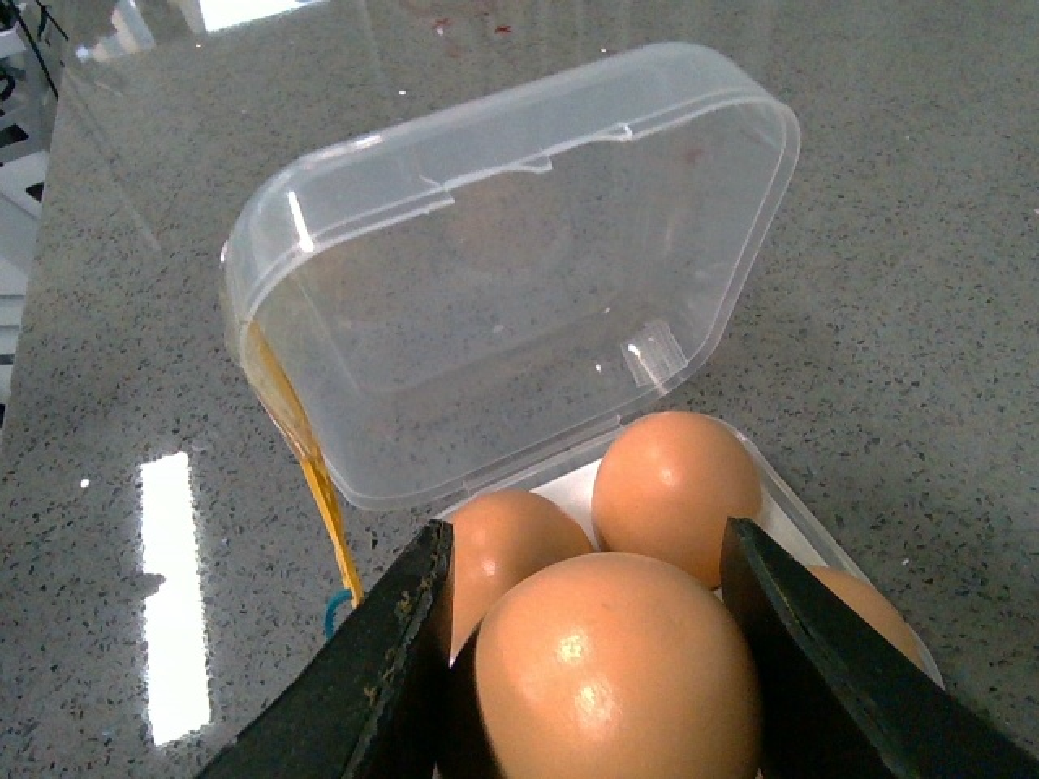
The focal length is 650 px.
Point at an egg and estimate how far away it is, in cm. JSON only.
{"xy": [617, 672], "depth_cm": 7.2}
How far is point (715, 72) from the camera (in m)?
0.10
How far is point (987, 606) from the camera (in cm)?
17.6
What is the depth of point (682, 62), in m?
0.10
